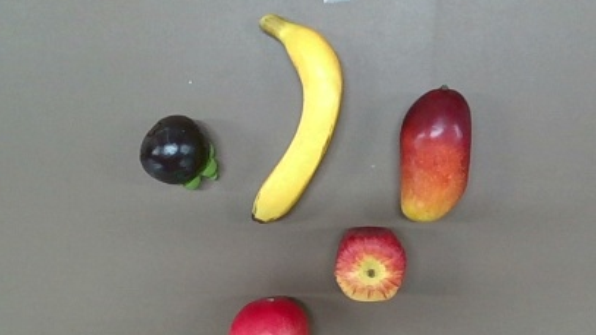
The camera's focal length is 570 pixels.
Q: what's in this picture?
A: Several pieces of fruit, or realistic replicas of them, spread out on a plain grey surface.
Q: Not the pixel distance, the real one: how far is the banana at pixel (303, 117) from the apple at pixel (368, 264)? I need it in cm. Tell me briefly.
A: That's roughly 14.1 cm.
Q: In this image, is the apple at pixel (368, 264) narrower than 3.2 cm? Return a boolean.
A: False
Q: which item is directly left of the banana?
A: the dark purple round fruit
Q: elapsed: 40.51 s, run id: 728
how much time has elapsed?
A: 40.51 s have elapsed.
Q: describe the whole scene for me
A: A plain grey surface holds a yellow banana, a dark purple round fruit with green leaves, a red-to-yellow mango-like fruit and a red and yellow apple. Another round red fruit is cut off by the bottom edge. The items are spaced apart, and a bit of something pale shows at the top edge.
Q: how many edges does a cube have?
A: 12 edges
